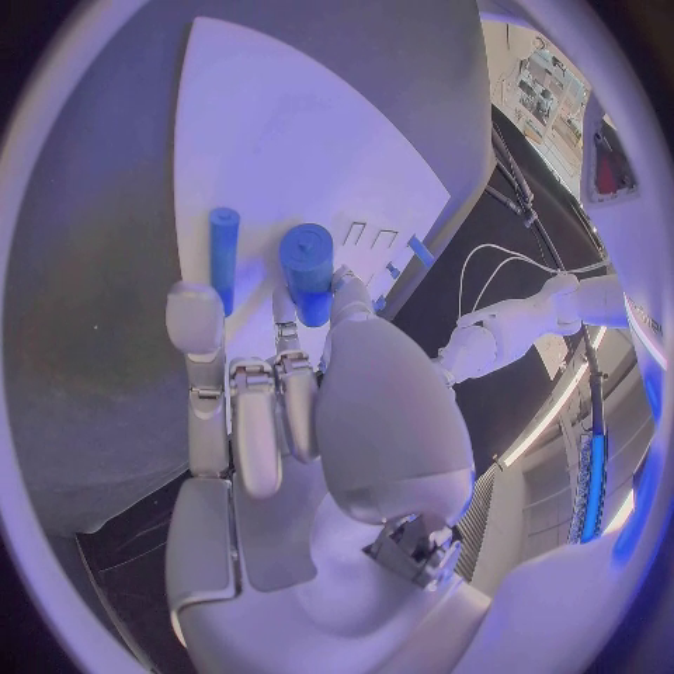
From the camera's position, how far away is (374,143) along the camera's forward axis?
0.10 meters

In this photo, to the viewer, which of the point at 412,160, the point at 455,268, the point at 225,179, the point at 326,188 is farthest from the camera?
the point at 455,268

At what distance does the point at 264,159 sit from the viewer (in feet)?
0.23

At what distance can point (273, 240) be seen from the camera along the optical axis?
108 millimetres

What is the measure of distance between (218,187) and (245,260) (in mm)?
42

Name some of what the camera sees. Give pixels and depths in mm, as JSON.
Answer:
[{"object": "thinner blue peg", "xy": [223, 253], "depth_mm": 75}]

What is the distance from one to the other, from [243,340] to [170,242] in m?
0.10

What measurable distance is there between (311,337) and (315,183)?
6.79 inches

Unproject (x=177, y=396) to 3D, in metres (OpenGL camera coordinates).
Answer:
(-0.143, -0.045, -0.141)

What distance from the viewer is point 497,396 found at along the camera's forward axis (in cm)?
75.8

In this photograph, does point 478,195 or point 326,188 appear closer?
point 326,188

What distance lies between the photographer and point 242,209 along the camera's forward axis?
81 mm

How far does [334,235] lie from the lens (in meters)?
0.14

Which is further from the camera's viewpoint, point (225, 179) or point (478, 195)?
point (478, 195)

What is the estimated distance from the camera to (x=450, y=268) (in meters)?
0.63

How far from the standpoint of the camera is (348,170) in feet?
0.35

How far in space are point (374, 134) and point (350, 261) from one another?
3.56 inches

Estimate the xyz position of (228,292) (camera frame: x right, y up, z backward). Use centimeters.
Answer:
(-5.4, 1.9, -9.1)
